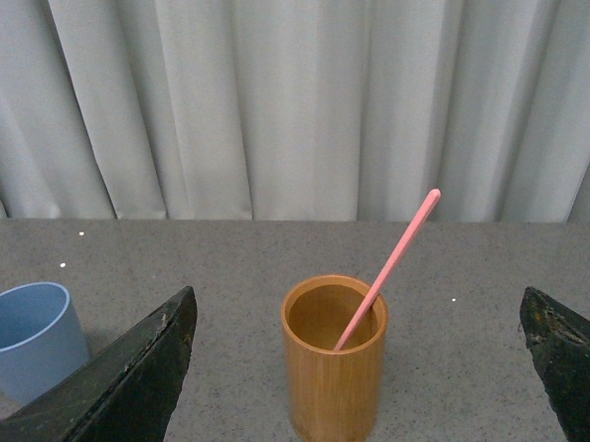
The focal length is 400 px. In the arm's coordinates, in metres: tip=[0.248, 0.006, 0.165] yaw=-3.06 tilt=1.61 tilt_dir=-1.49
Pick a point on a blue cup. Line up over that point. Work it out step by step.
Blue cup: at (35, 338)
Spot straight below the gripper: below the picture
Error right in the picture ≈ -0.239 m
Error up in the picture ≈ 0.148 m
Picture right, in the arm's axes = (cos(yaw), sin(yaw)) = (cos(-3.06), sin(-3.06)) = (-0.997, -0.082)
Picture up, in the arm's axes = (-sin(yaw), cos(yaw)) = (0.082, -0.997)
Move = error right × picture right + error up × picture up = -0.239 × (-0.997, -0.082) + 0.148 × (0.082, -0.997) = (0.250, -0.128) m
Goal = tip + move = (0.248, 0.006) + (0.250, -0.128) = (0.498, -0.122) m
Length of the move = √(0.250² + (-0.128)²) = 0.281 m
Lined up before moving (within 0.02 m)? 0.281 ≥ 0.02, so no
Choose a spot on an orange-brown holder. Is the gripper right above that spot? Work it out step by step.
Orange-brown holder: at (335, 368)
Spot straight below the gripper: below the picture
Error right in the picture ≈ -0.002 m
Error up in the picture ≈ 0.112 m
Picture right, in the arm's axes = (cos(yaw), sin(yaw)) = (cos(-3.06), sin(-3.06)) = (-0.997, -0.082)
Picture up, in the arm's axes = (-sin(yaw), cos(yaw)) = (0.082, -0.997)
Move = error right × picture right + error up × picture up = -0.002 × (-0.997, -0.082) + 0.112 × (0.082, -0.997) = (0.011, -0.112) m
Goal = tip + move = (0.248, 0.006) + (0.011, -0.112) = (0.259, -0.106) m
Length of the move = √(0.011² + (-0.112)²) = 0.113 m
Lined up (within 0.02 m)? 0.113 ≥ 0.02, so no
